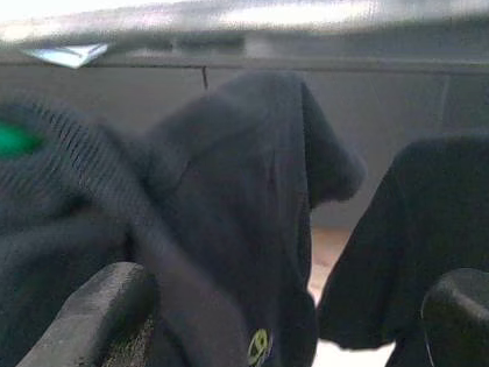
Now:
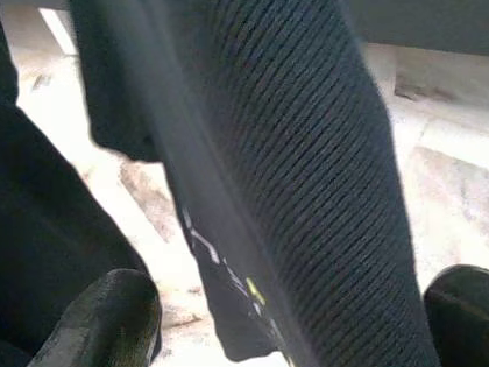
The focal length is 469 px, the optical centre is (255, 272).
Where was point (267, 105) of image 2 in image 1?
moved
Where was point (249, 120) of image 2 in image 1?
moved
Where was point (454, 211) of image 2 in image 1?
out of view
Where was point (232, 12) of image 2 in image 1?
moved
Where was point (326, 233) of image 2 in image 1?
moved
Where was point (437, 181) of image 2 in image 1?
out of view
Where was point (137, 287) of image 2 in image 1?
on the gripper
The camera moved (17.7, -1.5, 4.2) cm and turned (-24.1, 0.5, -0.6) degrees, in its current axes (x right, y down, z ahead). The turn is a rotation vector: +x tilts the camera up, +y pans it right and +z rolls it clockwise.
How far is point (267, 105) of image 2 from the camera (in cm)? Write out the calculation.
In image 1: it moved, so can't triangulate
Depth by eye ≈ 6.2 cm
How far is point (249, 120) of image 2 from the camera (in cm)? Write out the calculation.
In image 1: it moved, so can't triangulate
Depth by eye ≈ 6.3 cm
